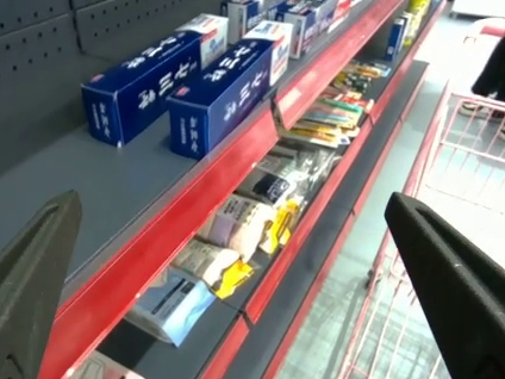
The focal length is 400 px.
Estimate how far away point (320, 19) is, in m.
0.55
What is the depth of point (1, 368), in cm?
8.0
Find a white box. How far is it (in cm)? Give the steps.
Position in the image: (272, 30)
Edge pixels: (263, 22), (287, 66)
Apparent span = sqrt((287 - 263)^2 + (66 - 22)^2) = 50 px
Real span: about 5.9 cm
Distance from the camera = focal length * real span / apparent span = 400 * 5.9 / 50 = 47.2 cm
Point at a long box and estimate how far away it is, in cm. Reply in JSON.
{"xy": [213, 101], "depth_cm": 32.2}
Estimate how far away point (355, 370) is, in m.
1.17
